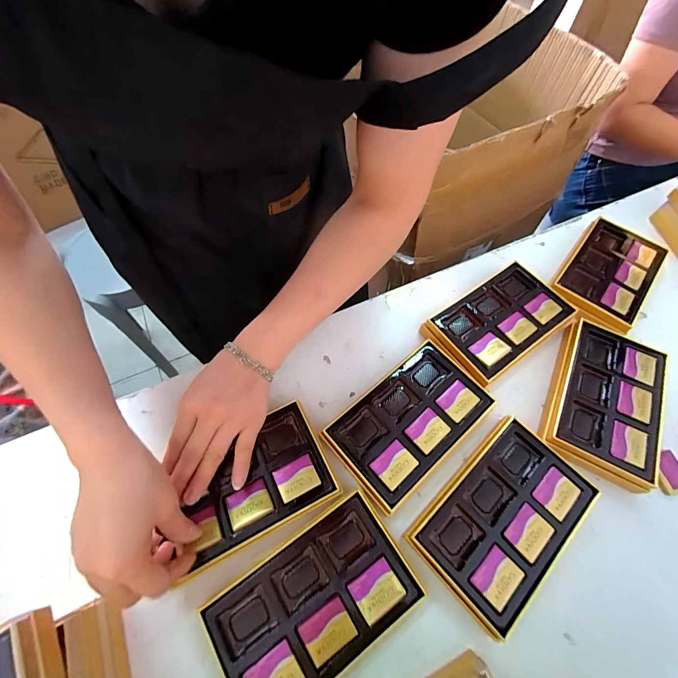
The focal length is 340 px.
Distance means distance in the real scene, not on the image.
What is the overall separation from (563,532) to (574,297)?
27.8cm

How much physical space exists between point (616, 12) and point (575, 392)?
1.591 m

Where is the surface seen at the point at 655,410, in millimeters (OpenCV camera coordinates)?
(342, 78, 366)

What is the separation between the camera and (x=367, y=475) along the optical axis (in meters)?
0.326

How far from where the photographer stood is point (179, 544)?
297mm

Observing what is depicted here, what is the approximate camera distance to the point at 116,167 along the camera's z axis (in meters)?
0.322

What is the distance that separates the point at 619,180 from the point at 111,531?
1.098 meters

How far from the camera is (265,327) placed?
34.8 cm

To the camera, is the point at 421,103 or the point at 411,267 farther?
the point at 411,267

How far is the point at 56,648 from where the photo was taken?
0.230 metres

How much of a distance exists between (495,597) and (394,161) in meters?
0.367

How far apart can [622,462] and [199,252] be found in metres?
0.518

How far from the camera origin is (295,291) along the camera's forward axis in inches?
13.52

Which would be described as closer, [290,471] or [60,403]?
[60,403]

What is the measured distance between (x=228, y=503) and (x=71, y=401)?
158 millimetres

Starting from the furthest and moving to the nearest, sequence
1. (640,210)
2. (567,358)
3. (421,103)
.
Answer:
1. (640,210)
2. (567,358)
3. (421,103)

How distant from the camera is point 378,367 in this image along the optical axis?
0.414m

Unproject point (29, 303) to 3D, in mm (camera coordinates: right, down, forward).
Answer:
(-236, -27, 258)

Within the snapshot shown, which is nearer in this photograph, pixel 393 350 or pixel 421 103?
pixel 421 103

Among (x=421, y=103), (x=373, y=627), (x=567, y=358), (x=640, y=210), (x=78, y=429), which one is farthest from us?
(x=640, y=210)

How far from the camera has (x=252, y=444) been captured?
327mm

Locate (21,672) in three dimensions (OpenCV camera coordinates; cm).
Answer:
(-19.2, 20.1, 20.4)

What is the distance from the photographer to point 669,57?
2.063 feet
